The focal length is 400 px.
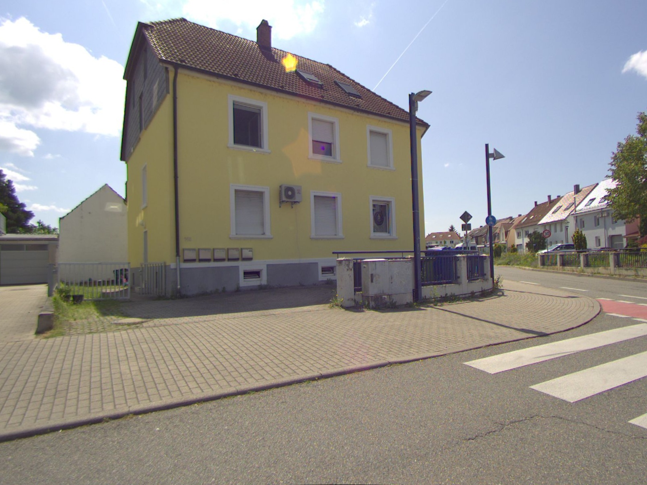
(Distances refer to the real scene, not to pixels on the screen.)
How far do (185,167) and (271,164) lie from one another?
3.11m

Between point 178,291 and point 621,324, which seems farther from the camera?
point 178,291

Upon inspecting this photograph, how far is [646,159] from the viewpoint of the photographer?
20802mm

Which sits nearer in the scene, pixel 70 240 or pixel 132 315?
pixel 132 315

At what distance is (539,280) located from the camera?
55.6 ft

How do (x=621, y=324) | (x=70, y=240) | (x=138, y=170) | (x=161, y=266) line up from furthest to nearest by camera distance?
(x=70, y=240)
(x=138, y=170)
(x=161, y=266)
(x=621, y=324)

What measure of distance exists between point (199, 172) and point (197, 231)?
186cm

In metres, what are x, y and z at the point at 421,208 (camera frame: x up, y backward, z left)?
(1.59, -19.03, -4.71)

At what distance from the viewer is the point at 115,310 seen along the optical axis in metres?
9.00

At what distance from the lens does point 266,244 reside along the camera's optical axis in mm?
14656

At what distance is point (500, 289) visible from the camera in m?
13.1

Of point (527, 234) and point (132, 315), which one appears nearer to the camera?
point (132, 315)

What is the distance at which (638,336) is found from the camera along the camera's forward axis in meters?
6.27

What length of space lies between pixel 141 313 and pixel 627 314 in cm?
1012

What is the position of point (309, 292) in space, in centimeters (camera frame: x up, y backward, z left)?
(-141, -1167, 40)

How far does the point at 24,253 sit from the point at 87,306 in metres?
25.3

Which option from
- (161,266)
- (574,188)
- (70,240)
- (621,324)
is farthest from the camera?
(574,188)

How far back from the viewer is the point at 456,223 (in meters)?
18.3

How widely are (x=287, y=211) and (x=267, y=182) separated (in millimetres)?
1253

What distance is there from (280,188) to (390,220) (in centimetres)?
582

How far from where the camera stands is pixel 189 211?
13.2m

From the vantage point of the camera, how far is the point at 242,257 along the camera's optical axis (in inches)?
555

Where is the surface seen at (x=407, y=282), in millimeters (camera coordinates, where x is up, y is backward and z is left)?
(-999, -10243, -2186)
